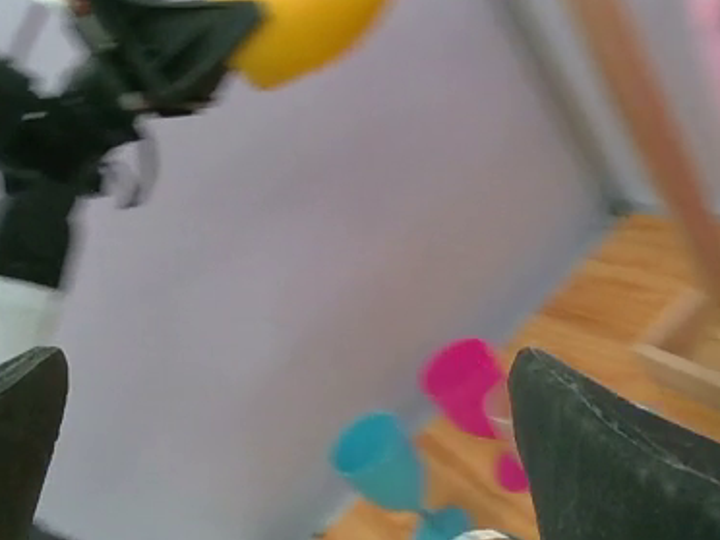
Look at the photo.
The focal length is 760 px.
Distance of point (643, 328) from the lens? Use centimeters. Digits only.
90.8
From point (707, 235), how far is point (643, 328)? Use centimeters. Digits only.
16.2
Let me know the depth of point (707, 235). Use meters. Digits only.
0.785
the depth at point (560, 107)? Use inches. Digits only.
42.2
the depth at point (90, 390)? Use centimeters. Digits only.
84.6
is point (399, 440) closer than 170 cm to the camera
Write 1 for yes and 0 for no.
1
